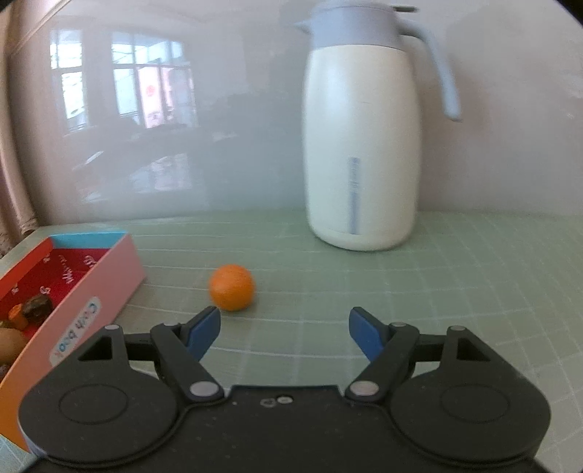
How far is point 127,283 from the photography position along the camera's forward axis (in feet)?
0.801

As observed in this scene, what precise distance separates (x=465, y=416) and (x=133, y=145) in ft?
1.712

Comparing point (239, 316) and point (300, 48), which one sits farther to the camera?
point (300, 48)

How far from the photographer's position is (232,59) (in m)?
0.314

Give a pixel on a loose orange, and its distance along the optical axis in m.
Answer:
(231, 287), 0.212 m

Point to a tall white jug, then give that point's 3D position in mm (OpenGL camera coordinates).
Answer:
(362, 145), at (70, 94, -229)

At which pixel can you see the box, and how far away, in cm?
(91, 291), 18.9 cm

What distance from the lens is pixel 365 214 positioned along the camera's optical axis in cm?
25.8

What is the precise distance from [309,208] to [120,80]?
400 millimetres

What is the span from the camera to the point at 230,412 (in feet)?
0.163

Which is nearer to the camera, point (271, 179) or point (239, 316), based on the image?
point (239, 316)

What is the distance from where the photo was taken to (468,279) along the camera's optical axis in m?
0.224

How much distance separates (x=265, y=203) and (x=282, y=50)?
0.770ft

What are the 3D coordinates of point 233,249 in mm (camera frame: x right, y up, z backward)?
(-61, -1, -317)

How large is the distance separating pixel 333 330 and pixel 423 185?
27.7 centimetres

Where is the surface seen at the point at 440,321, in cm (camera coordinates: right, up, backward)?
(12.5, -5.9, -18.9)

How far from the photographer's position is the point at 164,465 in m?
0.033

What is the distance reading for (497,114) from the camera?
27.5cm

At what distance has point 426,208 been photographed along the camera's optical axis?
372mm
